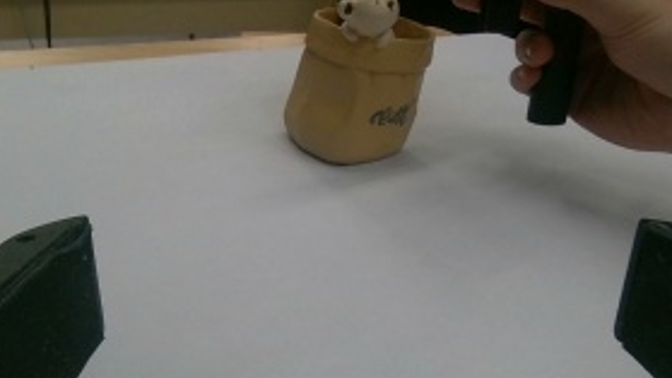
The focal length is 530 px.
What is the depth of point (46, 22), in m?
1.395
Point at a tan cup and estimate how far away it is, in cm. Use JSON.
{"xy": [350, 104], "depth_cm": 29.9}
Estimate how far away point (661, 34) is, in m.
0.259
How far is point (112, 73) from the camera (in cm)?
38.9
